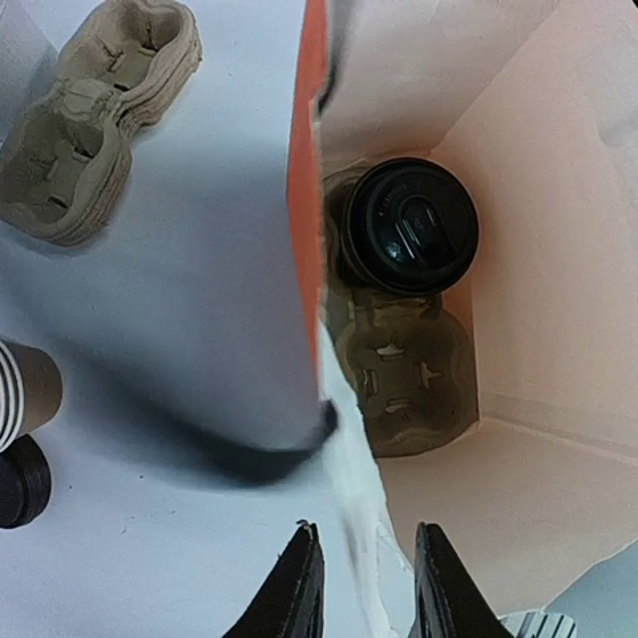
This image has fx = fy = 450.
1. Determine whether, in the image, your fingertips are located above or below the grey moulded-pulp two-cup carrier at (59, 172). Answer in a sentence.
In the image, the fingertips are below the grey moulded-pulp two-cup carrier at (59, 172).
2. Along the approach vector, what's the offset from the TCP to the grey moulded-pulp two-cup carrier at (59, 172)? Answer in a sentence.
To be level with the grey moulded-pulp two-cup carrier at (59, 172), the gripper must still advance 25.5 centimeters.
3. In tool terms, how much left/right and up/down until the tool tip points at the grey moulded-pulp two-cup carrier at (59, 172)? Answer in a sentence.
In its own frame, the gripper should go toward the grey moulded-pulp two-cup carrier at (59, 172) by 25.8 centimeters to the left and 6.4 centimeters up.
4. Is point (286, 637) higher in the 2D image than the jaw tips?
No.
